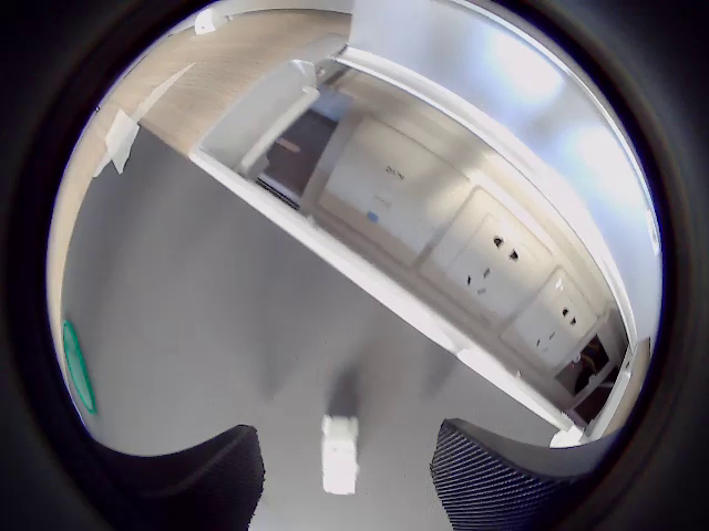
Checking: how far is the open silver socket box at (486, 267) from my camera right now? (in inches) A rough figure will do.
8

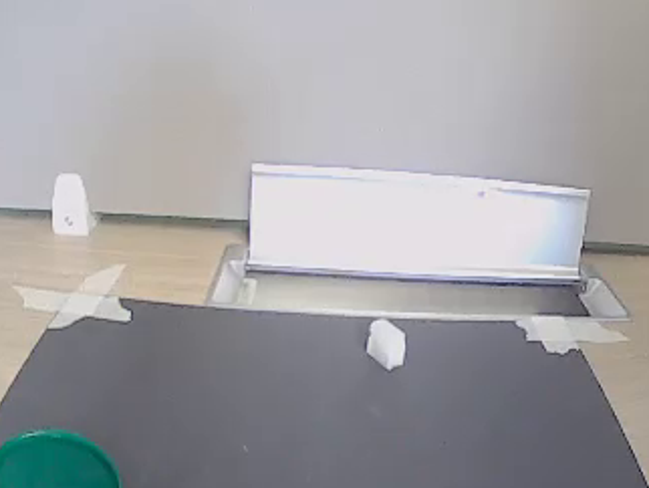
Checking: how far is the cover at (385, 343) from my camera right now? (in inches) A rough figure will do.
14

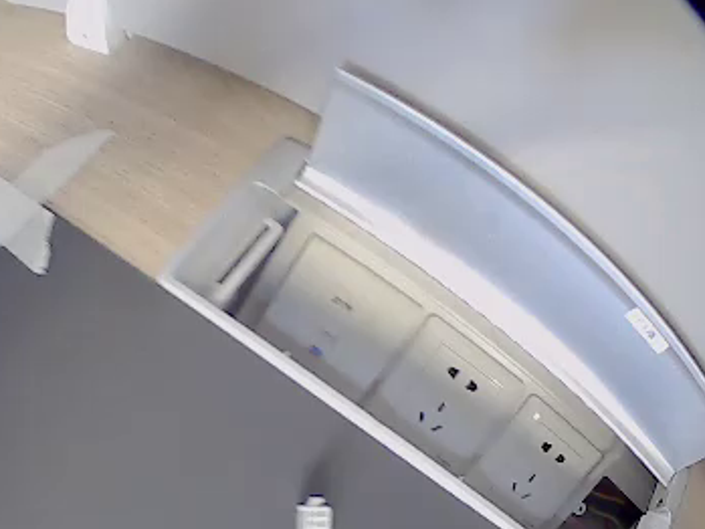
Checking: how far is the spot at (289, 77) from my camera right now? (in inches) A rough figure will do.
11

